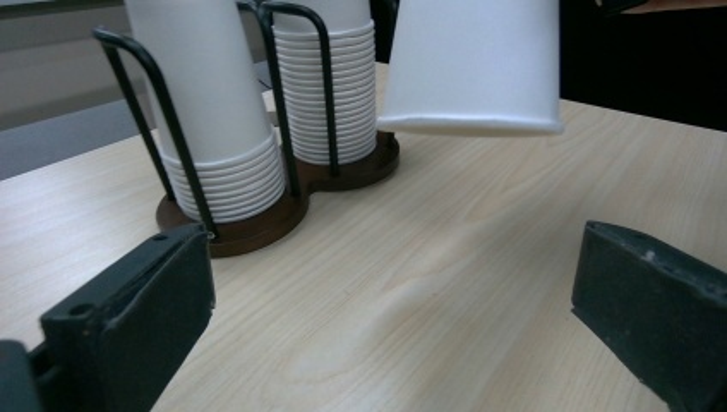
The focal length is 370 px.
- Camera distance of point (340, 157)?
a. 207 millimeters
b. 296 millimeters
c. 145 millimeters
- b. 296 millimeters
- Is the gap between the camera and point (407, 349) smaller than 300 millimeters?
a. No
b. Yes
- b. Yes
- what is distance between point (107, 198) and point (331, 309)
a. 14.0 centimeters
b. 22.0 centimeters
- b. 22.0 centimeters
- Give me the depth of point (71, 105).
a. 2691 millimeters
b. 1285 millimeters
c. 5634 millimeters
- b. 1285 millimeters
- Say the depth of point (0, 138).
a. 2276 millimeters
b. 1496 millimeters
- b. 1496 millimeters
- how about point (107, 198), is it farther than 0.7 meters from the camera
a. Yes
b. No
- b. No
